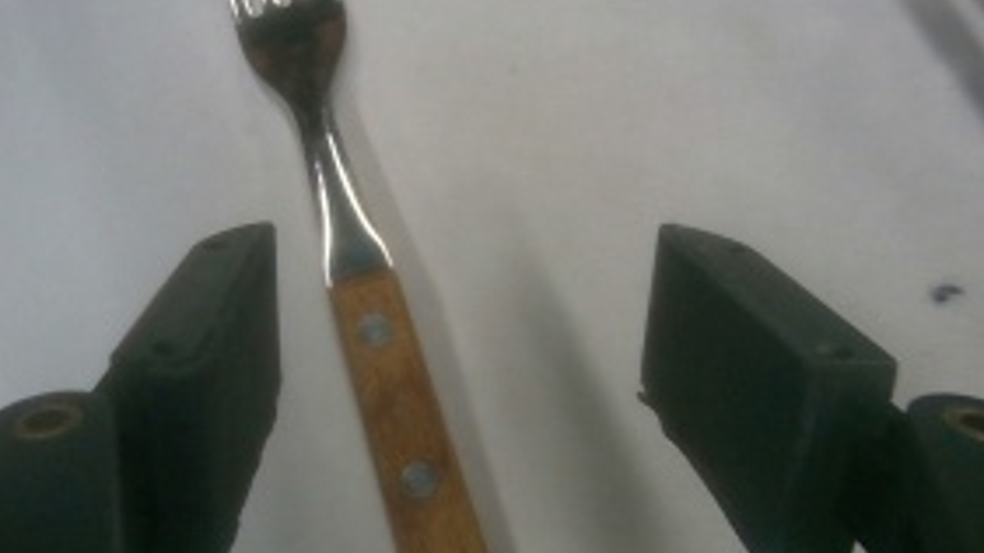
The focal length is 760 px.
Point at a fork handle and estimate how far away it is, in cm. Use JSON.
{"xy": [428, 509], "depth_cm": 13.0}
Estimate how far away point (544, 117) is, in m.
0.154
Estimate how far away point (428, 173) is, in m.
0.155
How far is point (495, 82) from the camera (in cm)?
15.7
